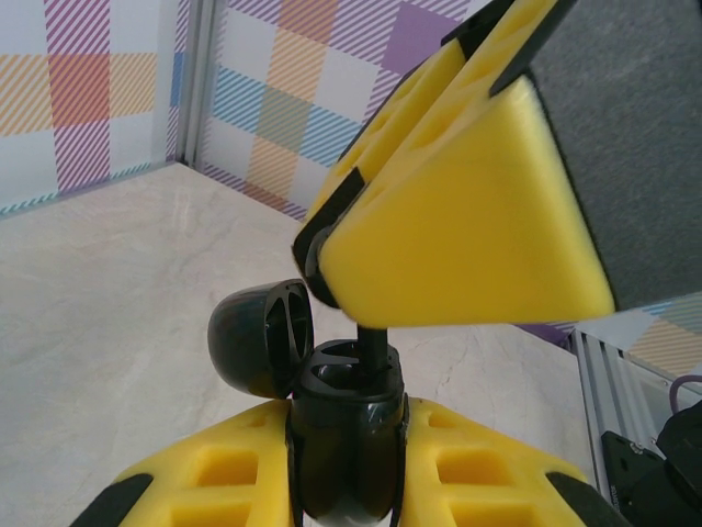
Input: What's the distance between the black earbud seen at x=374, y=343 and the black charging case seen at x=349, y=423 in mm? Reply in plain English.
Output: ~15 mm
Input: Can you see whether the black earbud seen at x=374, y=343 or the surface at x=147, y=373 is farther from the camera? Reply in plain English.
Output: The surface at x=147, y=373, I'd say.
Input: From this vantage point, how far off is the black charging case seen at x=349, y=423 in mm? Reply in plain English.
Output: I'd say 67 mm.
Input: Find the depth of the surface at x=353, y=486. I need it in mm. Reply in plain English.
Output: Approximately 68 mm.
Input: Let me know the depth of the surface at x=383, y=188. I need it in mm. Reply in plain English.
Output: Depth: 65 mm.
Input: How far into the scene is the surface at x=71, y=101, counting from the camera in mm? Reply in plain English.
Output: Maybe 545 mm.
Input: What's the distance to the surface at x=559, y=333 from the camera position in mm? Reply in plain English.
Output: It's 694 mm away.
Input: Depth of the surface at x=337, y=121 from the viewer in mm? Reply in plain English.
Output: It's 691 mm away.
